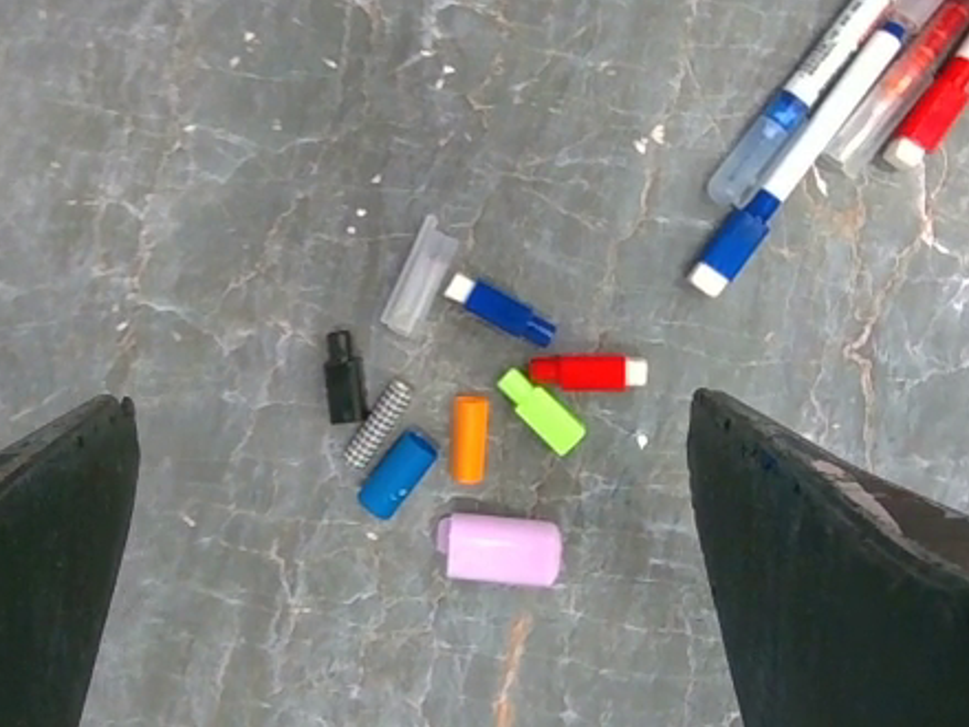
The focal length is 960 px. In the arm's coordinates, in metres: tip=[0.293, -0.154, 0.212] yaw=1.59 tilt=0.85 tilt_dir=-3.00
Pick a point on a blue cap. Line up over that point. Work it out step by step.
Blue cap: at (401, 468)
Spot straight below the gripper: (486, 322)
Error right in the picture: about -0.030 m
Error up in the picture: about -0.052 m
Picture right, in the arm's axes = (cos(yaw), sin(yaw)) = (cos(1.59), sin(1.59)) = (-0.019, 1.000)
Picture up, in the arm's axes = (-sin(yaw), cos(yaw)) = (-1.000, -0.019)
Move = error right * picture right + error up * picture up = -0.030 * (-0.019, 1.000) + (-0.052) * (-1.000, -0.019) = (0.053, -0.029) m
Goal = tip + move = (0.293, -0.154) + (0.053, -0.029) = (0.346, -0.183) m
Distance to move = sqrt(0.053^2 + (-0.029)^2) = 0.060 m
Lined up already (within 0.02 m)? 0.060 >= 0.02, so no
